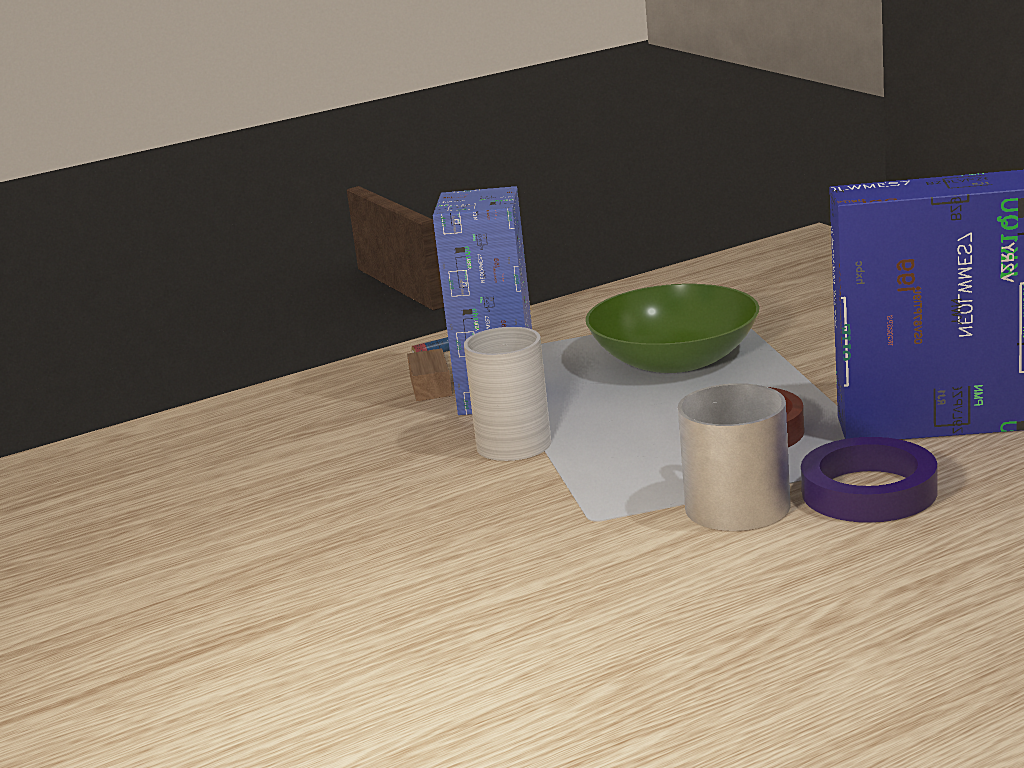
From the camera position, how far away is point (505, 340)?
4.963 ft

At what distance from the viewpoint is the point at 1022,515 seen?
1300mm

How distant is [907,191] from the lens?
1.384 metres

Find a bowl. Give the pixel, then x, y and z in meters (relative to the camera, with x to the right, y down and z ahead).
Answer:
(673, 324), at (0.162, -0.060, 1.716)

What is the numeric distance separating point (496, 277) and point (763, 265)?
46.7 cm

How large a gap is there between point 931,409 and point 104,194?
435.1 cm

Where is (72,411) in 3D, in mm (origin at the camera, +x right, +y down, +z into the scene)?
(-948, 59, 3699)

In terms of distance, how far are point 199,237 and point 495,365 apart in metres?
3.527

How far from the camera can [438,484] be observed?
4.790 ft

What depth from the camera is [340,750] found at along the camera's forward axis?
110.3 cm

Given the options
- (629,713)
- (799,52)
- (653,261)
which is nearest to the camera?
(629,713)

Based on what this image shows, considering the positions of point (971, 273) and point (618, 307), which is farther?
point (618, 307)

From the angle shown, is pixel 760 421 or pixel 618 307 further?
pixel 618 307

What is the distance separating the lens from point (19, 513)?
149.5 centimetres

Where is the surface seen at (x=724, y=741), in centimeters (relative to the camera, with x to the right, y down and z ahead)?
(13.2, 22.3, 106.8)

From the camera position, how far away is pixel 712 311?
5.596 feet

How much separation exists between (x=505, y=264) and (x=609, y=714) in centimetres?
53.6

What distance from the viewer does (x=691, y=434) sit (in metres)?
1.311
